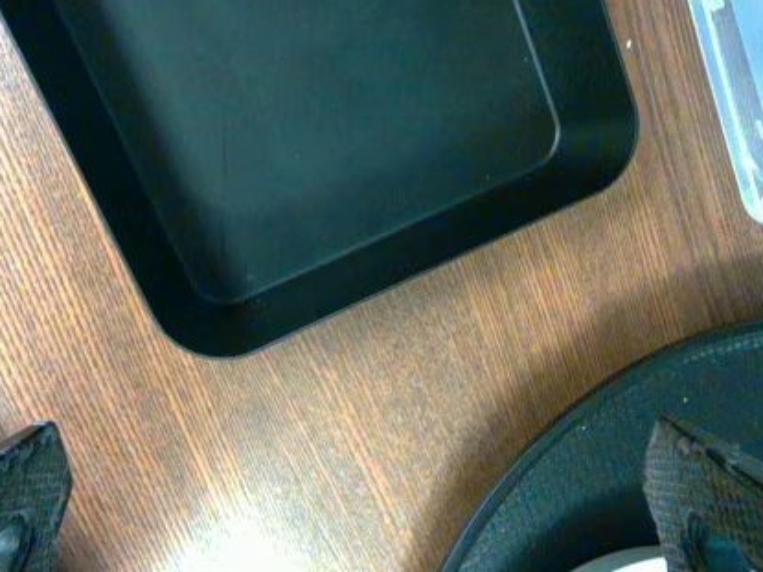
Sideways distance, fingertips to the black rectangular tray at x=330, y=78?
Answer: 13 mm left
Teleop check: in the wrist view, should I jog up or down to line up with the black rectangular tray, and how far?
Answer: 26 mm up
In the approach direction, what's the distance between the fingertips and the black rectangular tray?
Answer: ~171 mm
